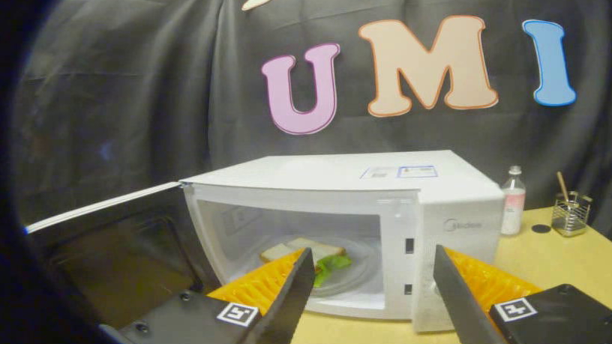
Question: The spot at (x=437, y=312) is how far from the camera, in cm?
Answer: Roughly 20.7 centimetres.

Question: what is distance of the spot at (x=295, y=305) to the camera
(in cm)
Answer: 11.0 centimetres, roughly.

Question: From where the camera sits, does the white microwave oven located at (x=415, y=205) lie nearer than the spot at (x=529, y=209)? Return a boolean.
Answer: true

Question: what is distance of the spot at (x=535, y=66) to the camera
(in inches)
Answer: About 13.7 inches.

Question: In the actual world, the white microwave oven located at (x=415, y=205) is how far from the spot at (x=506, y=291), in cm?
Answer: My estimate is 14.2 centimetres.

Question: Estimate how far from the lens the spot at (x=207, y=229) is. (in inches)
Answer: It's roughly 13.6 inches from the lens.

